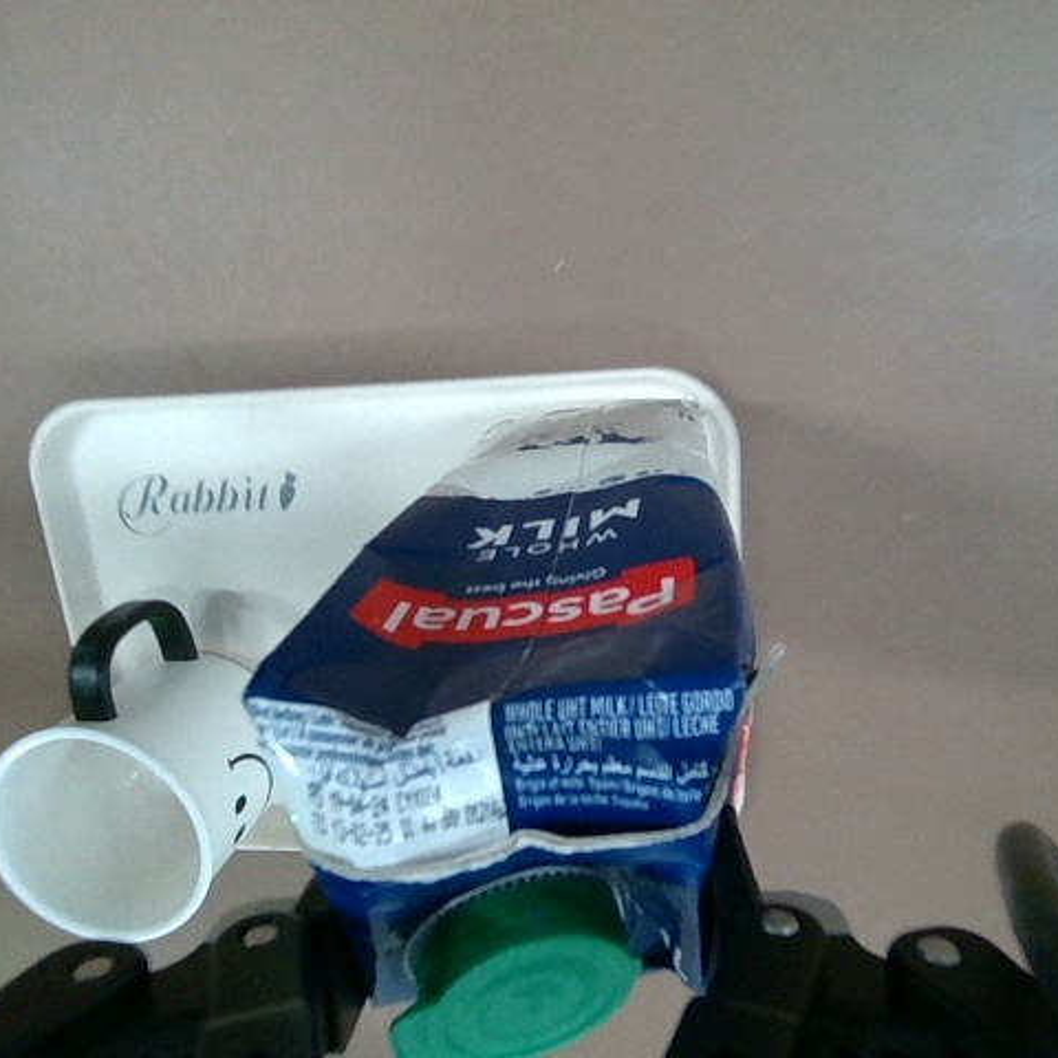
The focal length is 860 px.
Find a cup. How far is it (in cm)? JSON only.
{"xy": [115, 810], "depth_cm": 37.5}
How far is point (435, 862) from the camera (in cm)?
11.2
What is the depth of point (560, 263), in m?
0.338
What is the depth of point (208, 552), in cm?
38.2
